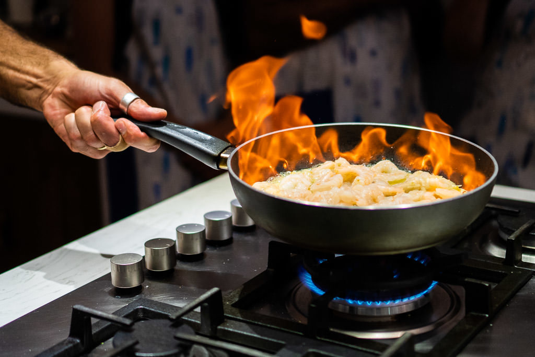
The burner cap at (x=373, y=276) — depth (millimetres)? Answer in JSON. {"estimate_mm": 885}
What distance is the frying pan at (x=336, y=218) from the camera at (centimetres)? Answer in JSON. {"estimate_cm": 82.4}
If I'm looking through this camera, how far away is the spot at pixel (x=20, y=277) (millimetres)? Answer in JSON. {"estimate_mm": 1055}
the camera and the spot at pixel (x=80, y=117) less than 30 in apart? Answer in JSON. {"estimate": false}
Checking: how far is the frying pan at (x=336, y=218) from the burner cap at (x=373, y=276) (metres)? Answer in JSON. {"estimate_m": 0.098}
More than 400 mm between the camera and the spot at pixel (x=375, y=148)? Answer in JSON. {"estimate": true}
